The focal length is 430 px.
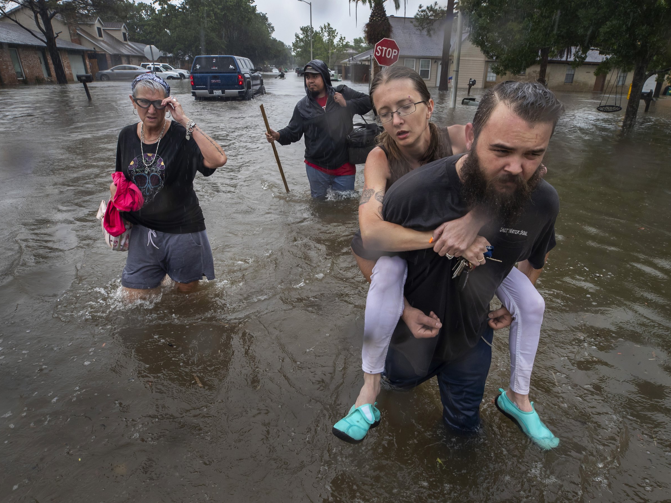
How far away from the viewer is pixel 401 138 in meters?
2.39

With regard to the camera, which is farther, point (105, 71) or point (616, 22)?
point (105, 71)

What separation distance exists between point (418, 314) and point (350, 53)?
7466 centimetres

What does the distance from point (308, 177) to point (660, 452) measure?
4841 mm

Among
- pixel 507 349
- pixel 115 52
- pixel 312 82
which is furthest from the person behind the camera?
pixel 115 52

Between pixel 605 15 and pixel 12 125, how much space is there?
1687 centimetres

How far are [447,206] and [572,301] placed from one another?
108 inches

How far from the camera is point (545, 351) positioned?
3.24 metres

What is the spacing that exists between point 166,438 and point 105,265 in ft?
9.20

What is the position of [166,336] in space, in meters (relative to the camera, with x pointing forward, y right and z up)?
(3.42, -1.36, -0.69)

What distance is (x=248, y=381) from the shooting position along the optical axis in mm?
2958

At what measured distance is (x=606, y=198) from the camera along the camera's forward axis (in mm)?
6705

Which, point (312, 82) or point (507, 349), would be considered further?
point (312, 82)

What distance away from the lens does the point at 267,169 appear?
28.7 ft

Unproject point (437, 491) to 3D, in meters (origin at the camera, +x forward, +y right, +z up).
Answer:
(2.16, 0.52, -1.22)

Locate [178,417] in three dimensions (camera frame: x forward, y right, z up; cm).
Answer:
(262, -97, -102)

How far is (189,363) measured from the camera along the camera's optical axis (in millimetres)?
3130

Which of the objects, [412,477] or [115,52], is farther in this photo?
[115,52]

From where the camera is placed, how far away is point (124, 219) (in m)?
3.38

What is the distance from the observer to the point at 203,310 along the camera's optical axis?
3.81m

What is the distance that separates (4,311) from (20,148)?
27.2 feet

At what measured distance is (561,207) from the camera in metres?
6.30

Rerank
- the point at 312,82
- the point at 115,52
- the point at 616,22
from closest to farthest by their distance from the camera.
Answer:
the point at 312,82 → the point at 616,22 → the point at 115,52
